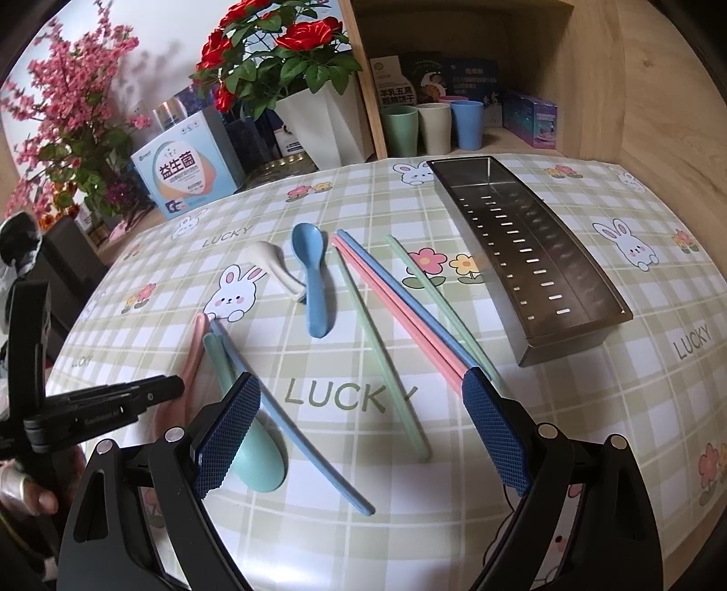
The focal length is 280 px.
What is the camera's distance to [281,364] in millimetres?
215

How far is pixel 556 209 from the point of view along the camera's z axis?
0.276 metres

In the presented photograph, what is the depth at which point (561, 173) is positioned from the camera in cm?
34.0

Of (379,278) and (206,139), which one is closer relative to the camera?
(379,278)

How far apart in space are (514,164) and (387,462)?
0.467 m

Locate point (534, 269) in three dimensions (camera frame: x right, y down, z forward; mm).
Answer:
(163, -30, 222)

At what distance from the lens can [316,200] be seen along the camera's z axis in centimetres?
39.9

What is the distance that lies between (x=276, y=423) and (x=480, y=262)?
20.6cm

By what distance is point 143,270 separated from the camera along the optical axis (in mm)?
417

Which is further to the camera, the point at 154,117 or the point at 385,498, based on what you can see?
the point at 154,117

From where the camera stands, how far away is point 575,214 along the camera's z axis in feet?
0.864

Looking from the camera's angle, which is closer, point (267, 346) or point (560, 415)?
point (560, 415)

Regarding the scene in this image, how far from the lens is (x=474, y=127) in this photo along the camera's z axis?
1.481ft

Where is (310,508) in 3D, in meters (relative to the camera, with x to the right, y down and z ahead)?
(-0.030, 0.127, 0.136)

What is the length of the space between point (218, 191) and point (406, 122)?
0.476m

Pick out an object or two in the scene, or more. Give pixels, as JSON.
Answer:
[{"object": "glossy checked vinyl tablecloth", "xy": [591, 409]}]

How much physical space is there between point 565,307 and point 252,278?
314 millimetres

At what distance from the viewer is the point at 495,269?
0.587ft
